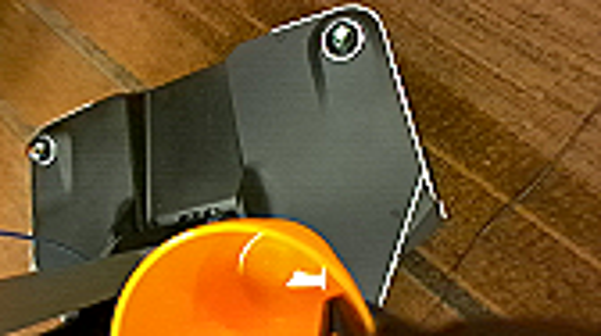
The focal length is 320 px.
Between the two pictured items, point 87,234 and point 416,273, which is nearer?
point 87,234

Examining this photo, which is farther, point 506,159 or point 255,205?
point 506,159

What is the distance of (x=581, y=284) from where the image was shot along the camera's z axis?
0.561m

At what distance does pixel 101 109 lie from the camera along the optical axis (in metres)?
0.548

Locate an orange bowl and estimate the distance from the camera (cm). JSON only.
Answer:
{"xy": [237, 280], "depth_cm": 16.0}

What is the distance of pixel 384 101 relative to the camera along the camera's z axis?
0.403 m

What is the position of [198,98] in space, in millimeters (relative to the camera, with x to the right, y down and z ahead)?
(-166, -115, 528)

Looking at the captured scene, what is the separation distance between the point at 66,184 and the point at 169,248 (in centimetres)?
55.8

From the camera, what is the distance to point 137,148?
0.530 m

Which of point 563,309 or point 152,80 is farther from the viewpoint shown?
point 152,80

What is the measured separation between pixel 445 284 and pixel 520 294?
12.6 cm

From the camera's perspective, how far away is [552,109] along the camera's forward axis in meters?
0.582

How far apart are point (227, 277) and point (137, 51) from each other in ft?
2.881

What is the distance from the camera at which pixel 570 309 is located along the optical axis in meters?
0.562

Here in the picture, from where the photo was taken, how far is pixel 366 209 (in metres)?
0.393

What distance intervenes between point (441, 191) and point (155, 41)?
0.779 m

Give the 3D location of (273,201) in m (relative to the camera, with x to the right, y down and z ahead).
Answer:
(-0.034, 0.045, 0.426)

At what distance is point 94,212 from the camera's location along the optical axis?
522 mm
